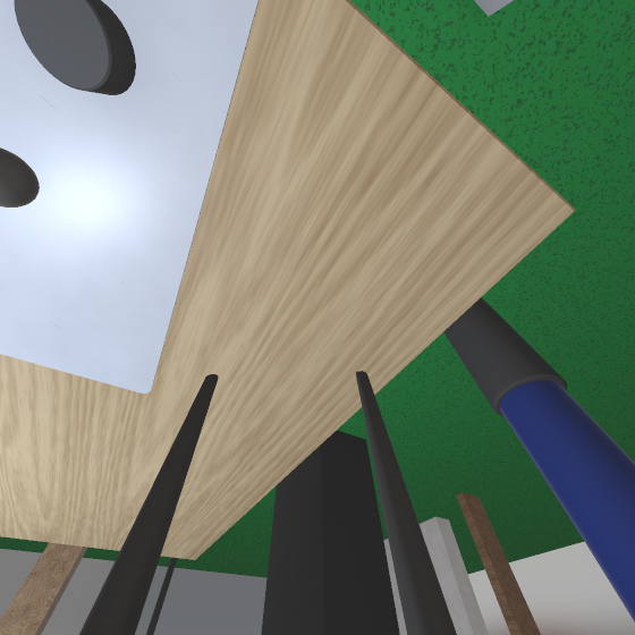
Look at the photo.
Operator: Find the distance between the point at x=290, y=578 and the camera. (Unit: cm) Answer in JSON.
Robot: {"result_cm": 114.5}
Operator: Tell me the distance from the viewpoint to the cylinder at x=78, y=43. (Unit: cm) Answer in JSON.
Robot: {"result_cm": 14.4}
Operator: Estimate the distance between the camera and the point at x=455, y=77. (Unit: cm) Answer in JSON.
Robot: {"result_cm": 64.1}
Operator: Straight-line distance, the cylinder at x=78, y=43 to the point at x=602, y=338, in cm? Answer in JSON.
Robot: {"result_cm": 171.2}
Operator: Distance between the point at x=290, y=578 and the point at x=130, y=518 please
(Unit: cm) Answer in JSON.
Robot: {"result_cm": 90.4}
